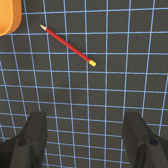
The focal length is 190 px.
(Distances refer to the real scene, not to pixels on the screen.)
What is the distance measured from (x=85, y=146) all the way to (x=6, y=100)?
0.712 ft

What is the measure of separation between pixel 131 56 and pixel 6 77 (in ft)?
0.885

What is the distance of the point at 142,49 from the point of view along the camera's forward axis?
0.345 meters

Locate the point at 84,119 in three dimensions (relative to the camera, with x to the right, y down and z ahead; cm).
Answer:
(0.0, 8.0, 42.6)

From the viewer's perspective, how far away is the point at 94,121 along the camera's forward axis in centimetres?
42.3

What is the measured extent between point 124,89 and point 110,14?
5.74 inches

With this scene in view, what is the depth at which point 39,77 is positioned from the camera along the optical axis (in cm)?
40.3

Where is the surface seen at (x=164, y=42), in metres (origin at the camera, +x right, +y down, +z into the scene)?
(0.141, -0.072, 0.334)

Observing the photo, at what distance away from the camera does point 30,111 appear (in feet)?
1.452

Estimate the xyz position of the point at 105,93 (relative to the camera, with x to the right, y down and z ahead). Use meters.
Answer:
(0.045, 0.018, 0.391)

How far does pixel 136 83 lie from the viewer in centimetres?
37.2

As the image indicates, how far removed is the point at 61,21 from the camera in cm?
34.9

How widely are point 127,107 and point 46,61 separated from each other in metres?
0.192

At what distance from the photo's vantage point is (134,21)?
1.078 ft

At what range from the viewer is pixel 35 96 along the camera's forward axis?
42.4 centimetres

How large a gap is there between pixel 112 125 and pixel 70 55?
0.178 metres

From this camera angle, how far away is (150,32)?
33.1 centimetres
